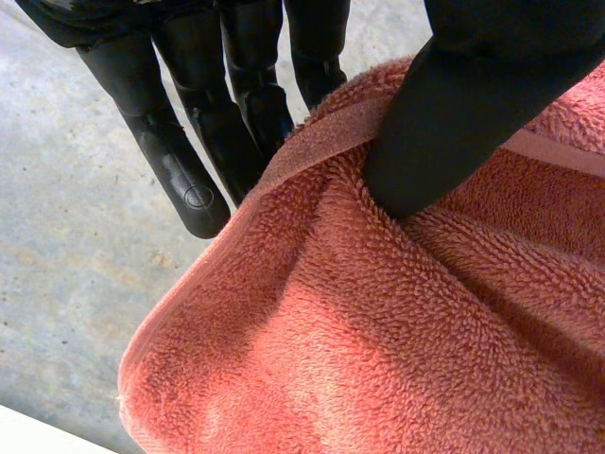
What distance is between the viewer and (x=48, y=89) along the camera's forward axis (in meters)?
0.633

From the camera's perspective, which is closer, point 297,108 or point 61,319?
point 61,319

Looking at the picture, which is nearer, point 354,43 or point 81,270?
point 81,270

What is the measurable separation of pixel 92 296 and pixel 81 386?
6.05 inches

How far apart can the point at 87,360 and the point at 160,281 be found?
0.178 m

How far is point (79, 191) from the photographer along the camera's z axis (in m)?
0.640

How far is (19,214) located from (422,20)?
2.940ft

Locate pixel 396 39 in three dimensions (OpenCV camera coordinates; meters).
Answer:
(0.205, -0.421, 0.812)

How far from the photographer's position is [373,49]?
79.6cm

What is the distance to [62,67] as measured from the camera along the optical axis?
63.9 centimetres

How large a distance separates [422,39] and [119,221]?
74.5 cm

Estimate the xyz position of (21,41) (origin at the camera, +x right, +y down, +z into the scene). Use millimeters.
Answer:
(-478, -321, 624)

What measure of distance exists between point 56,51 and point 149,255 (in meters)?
0.389

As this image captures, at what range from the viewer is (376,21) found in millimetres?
801

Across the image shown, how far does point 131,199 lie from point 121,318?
0.212 m

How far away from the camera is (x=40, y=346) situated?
0.617 meters

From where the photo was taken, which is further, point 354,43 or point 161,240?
point 354,43

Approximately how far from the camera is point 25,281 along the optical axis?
61.4 centimetres

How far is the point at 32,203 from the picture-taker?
2.037ft

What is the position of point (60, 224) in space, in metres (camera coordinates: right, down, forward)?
(-0.416, -0.010, 0.631)

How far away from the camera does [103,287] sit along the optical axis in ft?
2.114
